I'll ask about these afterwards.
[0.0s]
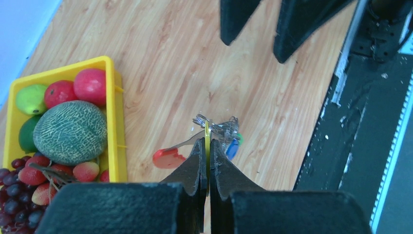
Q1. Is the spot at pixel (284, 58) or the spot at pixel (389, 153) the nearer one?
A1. The spot at pixel (284, 58)

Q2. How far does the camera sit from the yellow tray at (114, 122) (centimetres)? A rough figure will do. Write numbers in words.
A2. Forty centimetres

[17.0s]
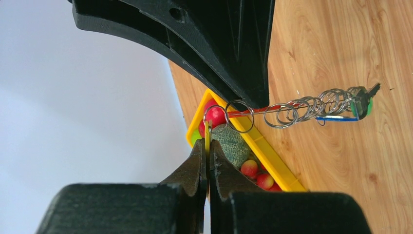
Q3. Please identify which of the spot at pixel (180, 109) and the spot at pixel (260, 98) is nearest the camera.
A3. The spot at pixel (260, 98)

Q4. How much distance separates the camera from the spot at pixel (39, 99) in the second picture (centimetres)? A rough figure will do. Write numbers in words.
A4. Sixty-one centimetres

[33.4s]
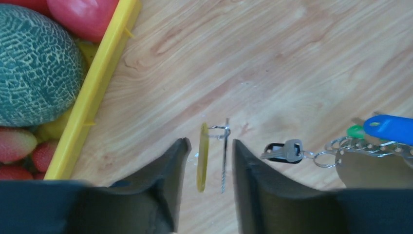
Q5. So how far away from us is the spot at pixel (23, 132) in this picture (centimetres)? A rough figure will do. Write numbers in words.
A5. Twenty-two centimetres

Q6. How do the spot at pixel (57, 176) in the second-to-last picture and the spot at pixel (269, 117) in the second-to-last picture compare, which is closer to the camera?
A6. The spot at pixel (269, 117) in the second-to-last picture

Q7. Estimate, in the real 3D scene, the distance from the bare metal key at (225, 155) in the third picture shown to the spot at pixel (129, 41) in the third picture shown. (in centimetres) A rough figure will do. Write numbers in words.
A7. Twenty centimetres

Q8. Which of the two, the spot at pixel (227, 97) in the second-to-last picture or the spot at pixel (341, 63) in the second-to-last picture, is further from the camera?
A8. The spot at pixel (341, 63) in the second-to-last picture

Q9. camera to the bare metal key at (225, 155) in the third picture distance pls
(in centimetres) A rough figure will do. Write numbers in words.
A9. Twenty-nine centimetres

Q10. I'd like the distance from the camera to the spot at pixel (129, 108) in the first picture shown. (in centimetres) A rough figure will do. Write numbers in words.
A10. Forty-six centimetres

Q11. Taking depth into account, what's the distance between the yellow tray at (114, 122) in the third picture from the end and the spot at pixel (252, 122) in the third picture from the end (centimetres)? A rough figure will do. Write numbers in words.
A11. Twenty-six centimetres

